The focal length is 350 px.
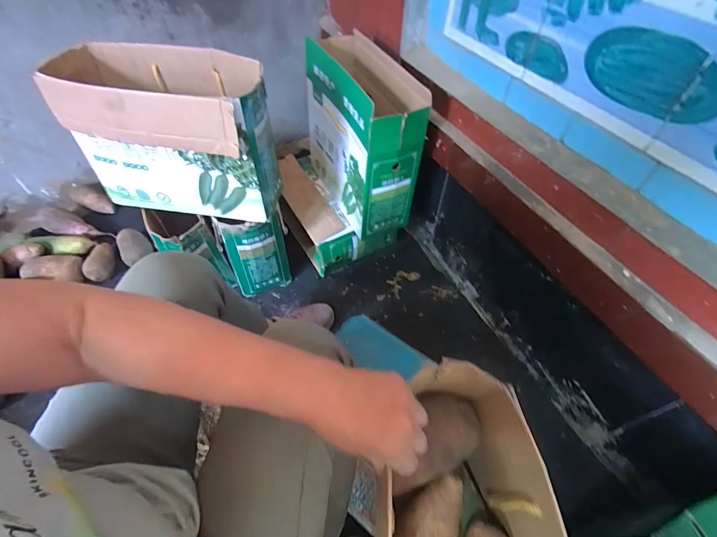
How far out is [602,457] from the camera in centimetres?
67.9

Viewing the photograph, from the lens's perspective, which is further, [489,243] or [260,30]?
[260,30]

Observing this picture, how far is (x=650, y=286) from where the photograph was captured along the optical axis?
1.618 feet

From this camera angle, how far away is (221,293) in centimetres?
44.3

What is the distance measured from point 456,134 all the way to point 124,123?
592mm

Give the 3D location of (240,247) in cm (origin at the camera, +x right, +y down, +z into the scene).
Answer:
(-26.8, -4.7, 78.9)

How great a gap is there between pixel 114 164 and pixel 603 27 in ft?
2.670

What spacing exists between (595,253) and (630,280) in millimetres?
58

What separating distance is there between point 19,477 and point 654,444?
800 millimetres

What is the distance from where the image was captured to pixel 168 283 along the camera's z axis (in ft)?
1.394

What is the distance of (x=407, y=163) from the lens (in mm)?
750

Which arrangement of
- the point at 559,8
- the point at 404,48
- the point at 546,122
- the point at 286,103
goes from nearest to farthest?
the point at 559,8, the point at 546,122, the point at 404,48, the point at 286,103

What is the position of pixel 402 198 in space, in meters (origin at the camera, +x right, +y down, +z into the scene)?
(0.105, -0.165, 0.840)

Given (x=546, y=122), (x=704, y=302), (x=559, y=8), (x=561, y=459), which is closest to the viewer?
(x=704, y=302)

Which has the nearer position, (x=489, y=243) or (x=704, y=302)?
(x=704, y=302)

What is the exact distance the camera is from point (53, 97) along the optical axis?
21.59 inches

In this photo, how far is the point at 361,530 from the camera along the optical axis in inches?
24.49

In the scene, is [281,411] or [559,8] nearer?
[281,411]

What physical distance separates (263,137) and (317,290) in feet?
1.490

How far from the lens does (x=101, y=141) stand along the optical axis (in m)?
0.607

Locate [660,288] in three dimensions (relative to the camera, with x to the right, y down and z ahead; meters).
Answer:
(0.413, 0.028, 0.485)

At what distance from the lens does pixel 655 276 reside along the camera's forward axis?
0.480 metres

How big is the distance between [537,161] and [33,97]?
113.7 cm
